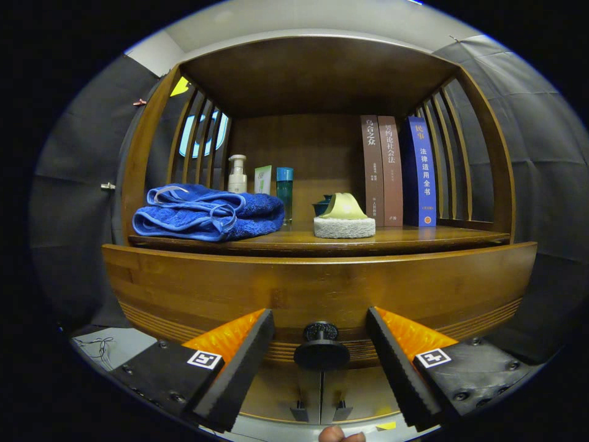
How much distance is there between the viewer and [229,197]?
22.9 centimetres

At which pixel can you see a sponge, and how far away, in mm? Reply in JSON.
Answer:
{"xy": [343, 226], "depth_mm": 211}

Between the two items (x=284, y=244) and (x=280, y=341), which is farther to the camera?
(x=284, y=244)

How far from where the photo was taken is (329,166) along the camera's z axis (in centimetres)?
53.2

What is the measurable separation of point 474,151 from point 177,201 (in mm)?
1020

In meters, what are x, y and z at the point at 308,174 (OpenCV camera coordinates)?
(0.037, -0.147, 0.540)

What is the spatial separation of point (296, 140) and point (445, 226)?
0.463 metres

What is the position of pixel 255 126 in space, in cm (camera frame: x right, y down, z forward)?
(-12.9, -33.1, 55.0)

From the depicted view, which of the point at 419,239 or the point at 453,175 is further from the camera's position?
the point at 453,175

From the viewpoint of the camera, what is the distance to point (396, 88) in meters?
0.329

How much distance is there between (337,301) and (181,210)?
20.4 centimetres

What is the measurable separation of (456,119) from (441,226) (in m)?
0.259

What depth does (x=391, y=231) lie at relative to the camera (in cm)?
26.3

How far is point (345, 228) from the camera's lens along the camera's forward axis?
0.691 ft

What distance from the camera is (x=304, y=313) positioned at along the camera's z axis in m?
0.142

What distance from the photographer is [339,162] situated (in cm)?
52.8

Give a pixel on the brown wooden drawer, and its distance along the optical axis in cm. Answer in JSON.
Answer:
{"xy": [318, 288], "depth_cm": 14.2}

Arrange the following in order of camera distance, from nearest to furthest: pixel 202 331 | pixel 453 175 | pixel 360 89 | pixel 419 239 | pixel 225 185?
1. pixel 202 331
2. pixel 419 239
3. pixel 453 175
4. pixel 360 89
5. pixel 225 185

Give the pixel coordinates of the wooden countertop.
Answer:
(391, 237)

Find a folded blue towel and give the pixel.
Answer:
[207, 212]

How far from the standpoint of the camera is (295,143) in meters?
0.540
